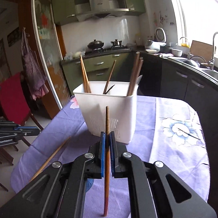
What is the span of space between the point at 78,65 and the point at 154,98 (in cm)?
157.8

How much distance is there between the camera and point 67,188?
0.146ft

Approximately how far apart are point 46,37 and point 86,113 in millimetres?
1596

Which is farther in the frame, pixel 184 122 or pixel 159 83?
pixel 159 83

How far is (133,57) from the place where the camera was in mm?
1664

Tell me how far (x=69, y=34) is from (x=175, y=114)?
2386 mm

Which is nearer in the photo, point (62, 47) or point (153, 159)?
point (153, 159)

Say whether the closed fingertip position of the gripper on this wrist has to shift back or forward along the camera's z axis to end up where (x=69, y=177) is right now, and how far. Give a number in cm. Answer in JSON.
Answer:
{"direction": "back", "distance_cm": 7.4}

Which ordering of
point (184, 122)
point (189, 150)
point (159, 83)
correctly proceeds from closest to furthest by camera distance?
1. point (189, 150)
2. point (184, 122)
3. point (159, 83)

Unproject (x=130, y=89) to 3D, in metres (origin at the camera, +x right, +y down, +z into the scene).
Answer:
(0.038, -0.034, 0.177)

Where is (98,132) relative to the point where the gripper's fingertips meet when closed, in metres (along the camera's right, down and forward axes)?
(-0.029, 0.033, 0.176)

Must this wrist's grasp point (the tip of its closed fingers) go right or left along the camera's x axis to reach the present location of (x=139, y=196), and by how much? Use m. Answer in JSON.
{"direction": "right", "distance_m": 0.020}

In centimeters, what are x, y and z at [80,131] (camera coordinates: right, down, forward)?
(-9.8, 7.9, 34.6)

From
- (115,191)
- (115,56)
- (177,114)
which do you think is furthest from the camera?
(115,56)

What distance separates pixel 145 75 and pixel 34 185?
163.1cm

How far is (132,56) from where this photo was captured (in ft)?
5.503

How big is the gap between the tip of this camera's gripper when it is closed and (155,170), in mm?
79

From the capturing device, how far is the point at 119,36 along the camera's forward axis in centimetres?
188.7

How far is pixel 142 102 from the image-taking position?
438 millimetres

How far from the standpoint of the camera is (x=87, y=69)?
162.8 centimetres

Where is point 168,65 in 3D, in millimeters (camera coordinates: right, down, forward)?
(585, -427, 824)

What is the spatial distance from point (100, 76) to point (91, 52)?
0.567m

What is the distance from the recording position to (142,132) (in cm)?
30.7

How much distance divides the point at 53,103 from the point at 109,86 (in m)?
1.406

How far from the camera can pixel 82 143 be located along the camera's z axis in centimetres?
30.7

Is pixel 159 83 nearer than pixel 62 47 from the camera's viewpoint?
Yes

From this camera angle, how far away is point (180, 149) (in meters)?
0.229
